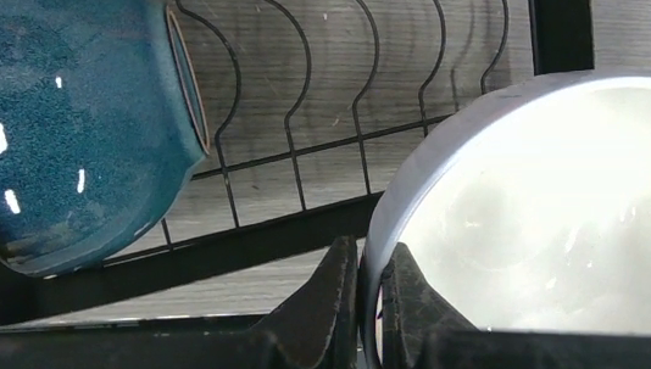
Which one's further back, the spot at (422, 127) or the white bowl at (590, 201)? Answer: spot at (422, 127)
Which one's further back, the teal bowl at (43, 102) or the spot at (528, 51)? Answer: spot at (528, 51)
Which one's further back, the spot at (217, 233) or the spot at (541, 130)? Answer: spot at (217, 233)
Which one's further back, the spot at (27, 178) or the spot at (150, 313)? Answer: spot at (150, 313)
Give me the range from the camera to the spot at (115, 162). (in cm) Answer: 17.4
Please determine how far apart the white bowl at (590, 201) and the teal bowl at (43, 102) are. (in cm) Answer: 16.9
